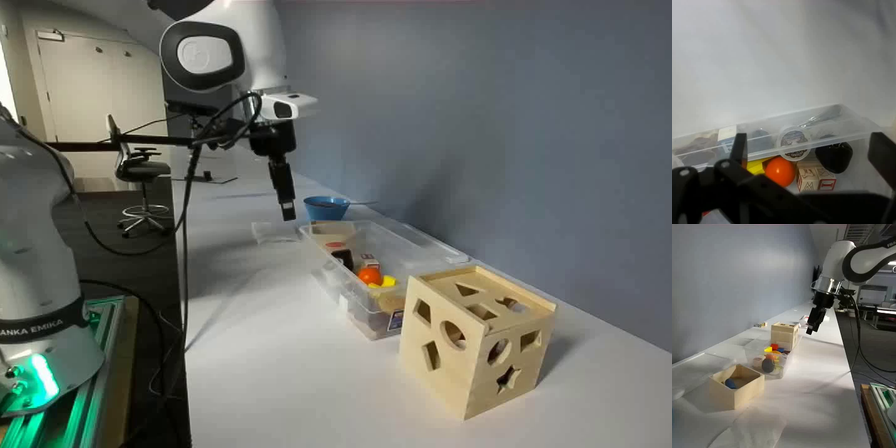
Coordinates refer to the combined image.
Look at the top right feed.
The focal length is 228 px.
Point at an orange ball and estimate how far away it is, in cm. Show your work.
Pixel: (779, 172)
Edges: (768, 163), (794, 178)
Apparent size = √((794 − 768)² + (178 − 163)²) = 30 px
Physical size ≈ 5.0 cm
Depth = focal length × physical size / apparent size = 228 × 5.0 / 30 = 38.0 cm
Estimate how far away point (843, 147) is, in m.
0.350
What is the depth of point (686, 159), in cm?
32.8
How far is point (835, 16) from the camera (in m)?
0.296
